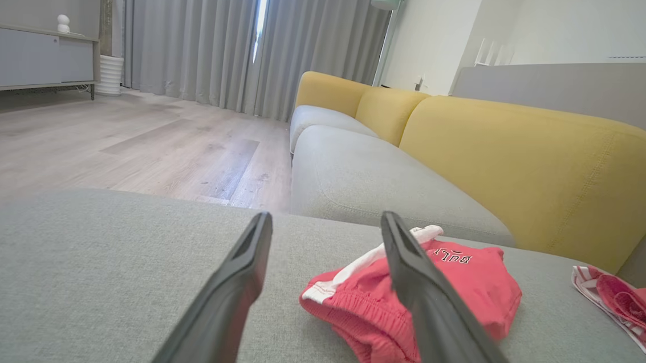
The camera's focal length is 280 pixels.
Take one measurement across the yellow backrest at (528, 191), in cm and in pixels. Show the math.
Physical span ≈ 40.6 cm
Edges: (515, 241), (550, 110)
Apparent span = sqrt((550 - 515)^2 + (241 - 110)^2) = 136 px
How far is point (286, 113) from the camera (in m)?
3.541
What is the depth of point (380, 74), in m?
3.289
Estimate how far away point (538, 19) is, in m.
1.517
